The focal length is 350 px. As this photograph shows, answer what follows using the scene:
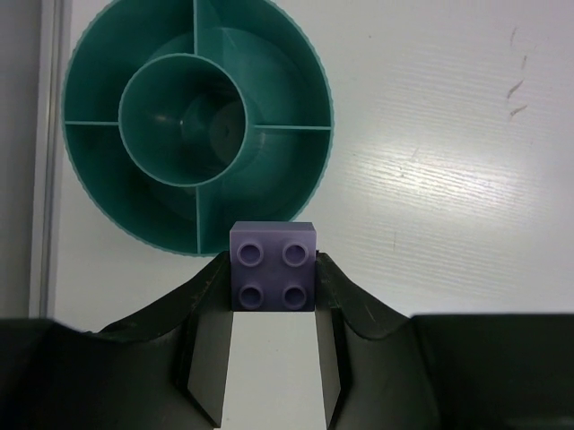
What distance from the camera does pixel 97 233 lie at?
298 millimetres

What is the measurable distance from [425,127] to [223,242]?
18.3cm

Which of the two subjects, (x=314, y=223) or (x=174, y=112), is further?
(x=314, y=223)

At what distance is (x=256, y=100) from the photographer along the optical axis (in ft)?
0.844

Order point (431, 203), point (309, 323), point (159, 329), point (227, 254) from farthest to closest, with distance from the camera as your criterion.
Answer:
1. point (309, 323)
2. point (431, 203)
3. point (227, 254)
4. point (159, 329)

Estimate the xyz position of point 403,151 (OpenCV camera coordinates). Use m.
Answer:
(0.091, -0.051, 0.284)

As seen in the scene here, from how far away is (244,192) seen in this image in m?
0.267

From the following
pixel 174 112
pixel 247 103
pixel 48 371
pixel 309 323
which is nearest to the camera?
pixel 48 371

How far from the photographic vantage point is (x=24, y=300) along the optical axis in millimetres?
343

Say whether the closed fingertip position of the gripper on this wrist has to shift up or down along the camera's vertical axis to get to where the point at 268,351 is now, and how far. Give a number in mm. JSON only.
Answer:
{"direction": "down", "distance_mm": 105}

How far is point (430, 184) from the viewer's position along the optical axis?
28.8 cm

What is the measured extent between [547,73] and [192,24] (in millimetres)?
269

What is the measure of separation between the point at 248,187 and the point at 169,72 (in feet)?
0.356

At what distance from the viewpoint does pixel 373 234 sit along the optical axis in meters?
0.296

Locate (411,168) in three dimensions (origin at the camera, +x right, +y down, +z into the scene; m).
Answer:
(0.098, -0.038, 0.286)

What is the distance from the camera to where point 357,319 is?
7.6 cm

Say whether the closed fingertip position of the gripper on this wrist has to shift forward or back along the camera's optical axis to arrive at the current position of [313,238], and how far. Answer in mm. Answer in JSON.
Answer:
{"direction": "back", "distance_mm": 19}

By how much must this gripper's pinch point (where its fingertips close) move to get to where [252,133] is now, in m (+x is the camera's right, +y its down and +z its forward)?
(-0.014, -0.062, 0.038)

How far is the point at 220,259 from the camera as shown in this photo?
130 mm

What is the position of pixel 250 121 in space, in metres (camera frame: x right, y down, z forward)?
(-0.020, -0.046, 0.173)

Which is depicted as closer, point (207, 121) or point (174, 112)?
point (174, 112)

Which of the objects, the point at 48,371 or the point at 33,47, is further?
the point at 33,47

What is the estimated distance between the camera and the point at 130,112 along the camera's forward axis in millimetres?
171

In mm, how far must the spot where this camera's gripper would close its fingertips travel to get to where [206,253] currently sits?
67

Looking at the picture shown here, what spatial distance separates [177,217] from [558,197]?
308 millimetres

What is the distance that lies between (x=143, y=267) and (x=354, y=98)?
22.6cm

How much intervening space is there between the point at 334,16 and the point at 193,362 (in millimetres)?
269
